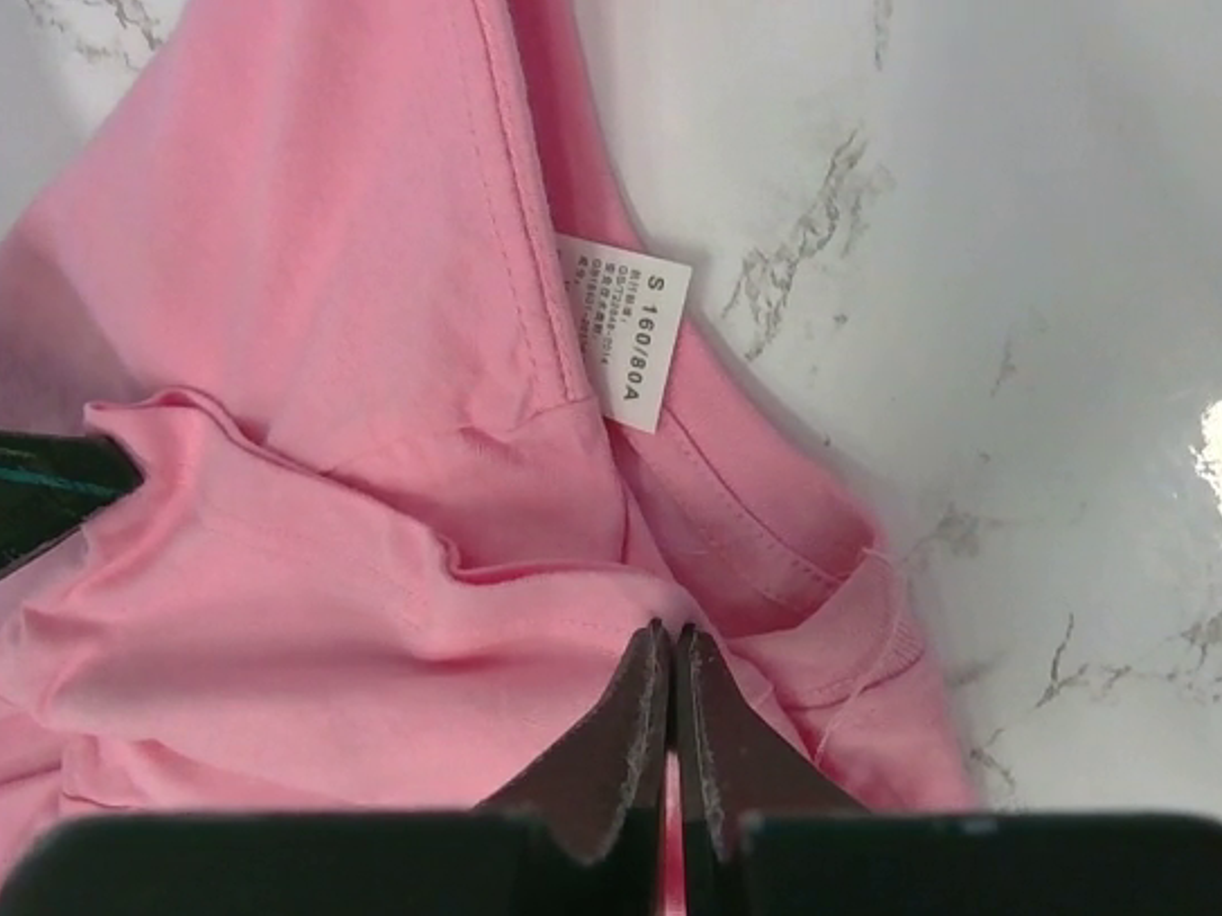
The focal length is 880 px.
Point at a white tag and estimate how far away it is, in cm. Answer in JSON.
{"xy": [629, 298], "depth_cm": 16.1}
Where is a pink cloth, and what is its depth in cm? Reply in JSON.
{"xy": [388, 557], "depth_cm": 18.1}
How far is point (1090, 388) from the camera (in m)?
0.14
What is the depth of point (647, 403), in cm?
16.2
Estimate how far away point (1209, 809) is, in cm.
14.0
